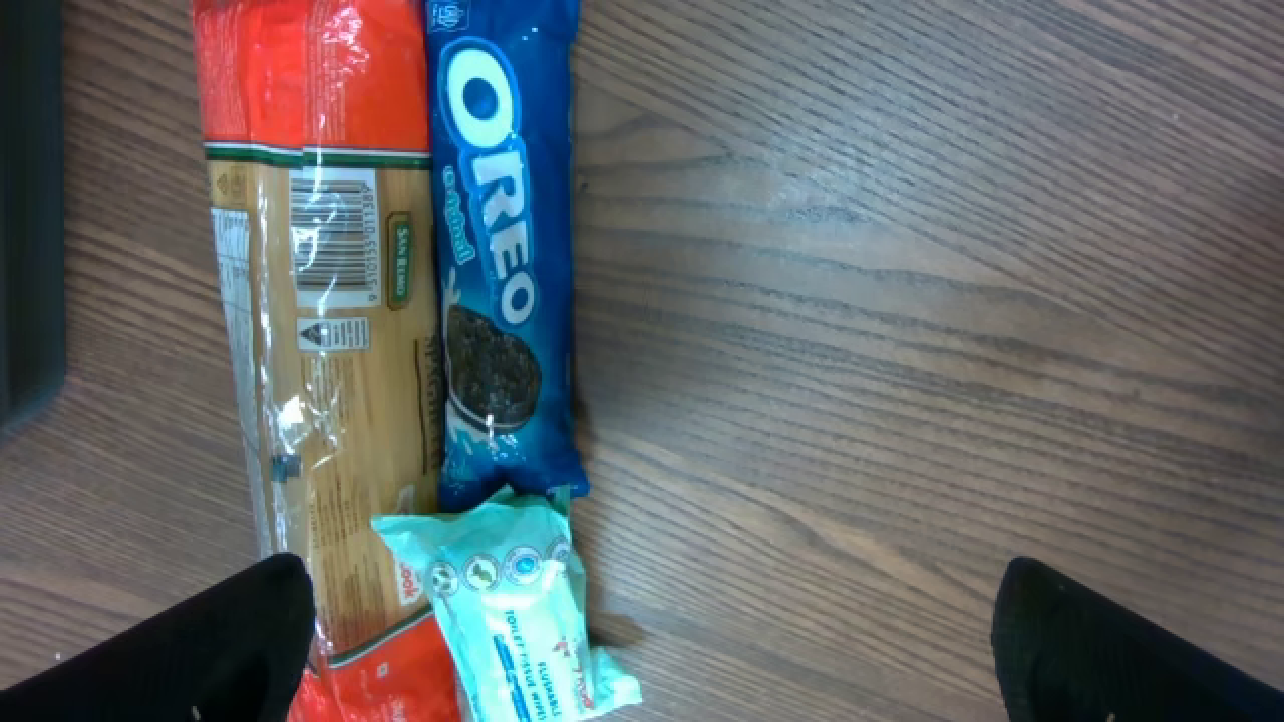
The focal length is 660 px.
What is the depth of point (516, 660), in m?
0.250
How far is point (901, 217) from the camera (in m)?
0.247
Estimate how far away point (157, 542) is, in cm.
29.0
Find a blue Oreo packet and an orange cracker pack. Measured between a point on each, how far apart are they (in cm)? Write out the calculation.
Blue Oreo packet: pixel (502, 41), depth: about 19.9 cm
Orange cracker pack: pixel (309, 63), depth: about 19.1 cm
Offset in the image plane: about 5.6 cm
Depth offset = 19.9 - 19.1 = 0.8 cm
Distance = sqrt(offset in the image plane^2 + depth offset^2) = sqrt(5.6^2 + 0.8^2) = 5.7 cm
